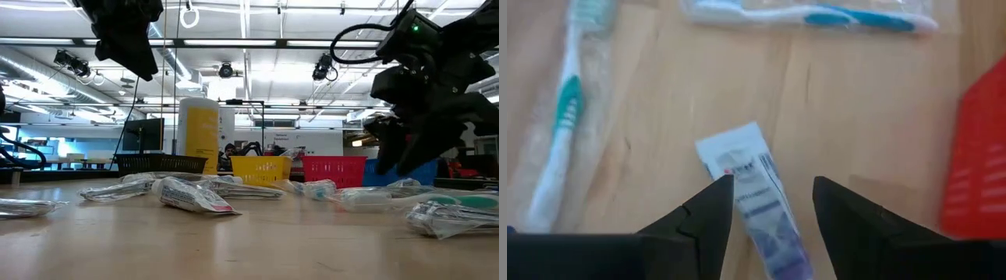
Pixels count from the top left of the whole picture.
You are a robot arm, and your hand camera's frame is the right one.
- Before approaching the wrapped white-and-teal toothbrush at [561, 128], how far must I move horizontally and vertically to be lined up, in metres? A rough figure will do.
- left: 0.11 meters / up: 0.02 meters
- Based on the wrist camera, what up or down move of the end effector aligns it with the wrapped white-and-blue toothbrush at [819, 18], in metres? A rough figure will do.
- up: 0.07 meters
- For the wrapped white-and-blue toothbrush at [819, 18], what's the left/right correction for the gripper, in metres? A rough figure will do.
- right: 0.03 meters
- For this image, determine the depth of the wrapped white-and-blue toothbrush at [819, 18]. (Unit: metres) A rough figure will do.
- 0.16 meters
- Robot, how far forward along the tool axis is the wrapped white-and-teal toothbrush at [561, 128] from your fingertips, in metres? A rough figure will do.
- 0.03 meters
